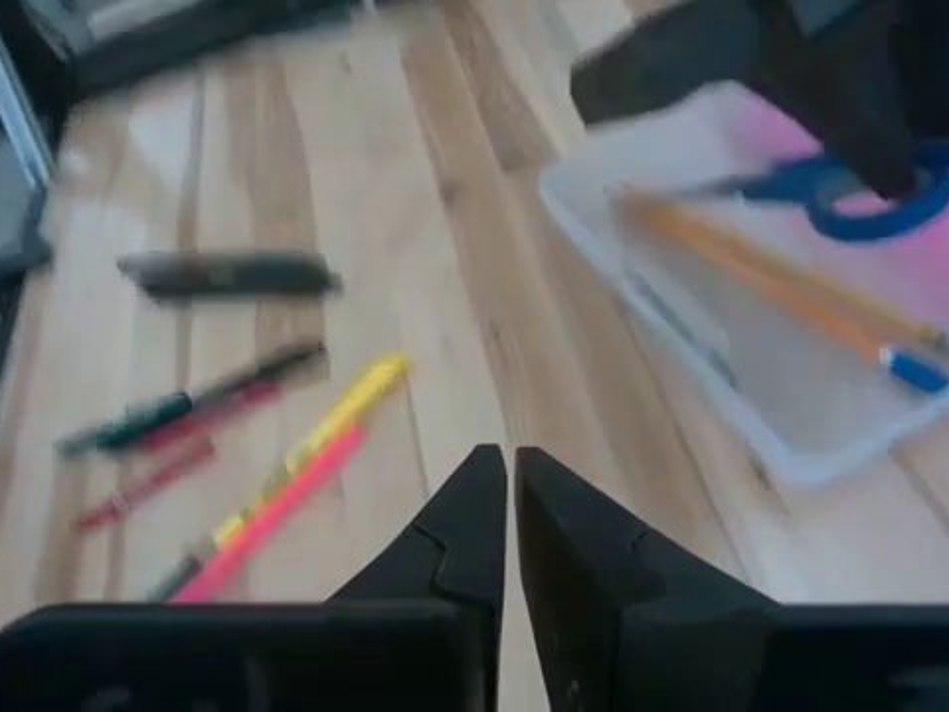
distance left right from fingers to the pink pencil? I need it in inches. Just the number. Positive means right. -2.9
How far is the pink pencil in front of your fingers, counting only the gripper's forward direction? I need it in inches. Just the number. 7.7
